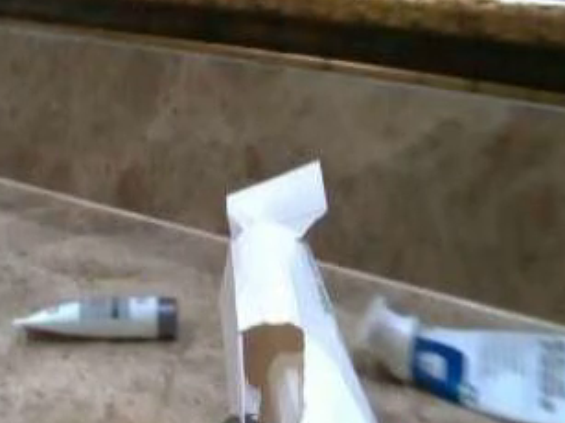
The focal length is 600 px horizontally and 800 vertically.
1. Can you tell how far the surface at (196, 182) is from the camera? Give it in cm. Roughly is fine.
54 cm.
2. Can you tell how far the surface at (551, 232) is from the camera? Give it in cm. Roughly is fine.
46 cm.
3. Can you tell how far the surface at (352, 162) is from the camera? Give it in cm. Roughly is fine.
49 cm.
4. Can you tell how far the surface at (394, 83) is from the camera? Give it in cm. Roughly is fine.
47 cm.
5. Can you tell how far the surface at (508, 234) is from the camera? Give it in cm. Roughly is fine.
47 cm.
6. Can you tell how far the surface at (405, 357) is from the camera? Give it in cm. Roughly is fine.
40 cm.
